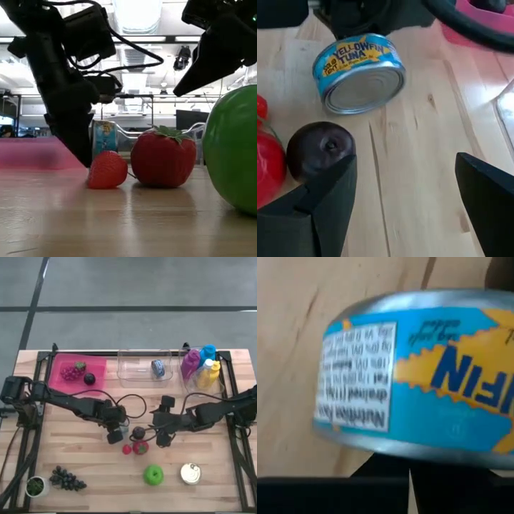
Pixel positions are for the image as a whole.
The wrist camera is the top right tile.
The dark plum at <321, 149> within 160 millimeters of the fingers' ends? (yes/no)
yes
